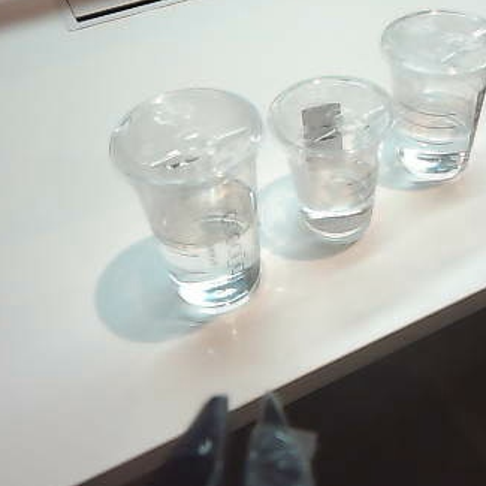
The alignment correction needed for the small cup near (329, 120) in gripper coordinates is 2.0 centimetres right and 14.0 centimetres down.
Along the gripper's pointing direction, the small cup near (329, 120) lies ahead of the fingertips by 37.9 centimetres.
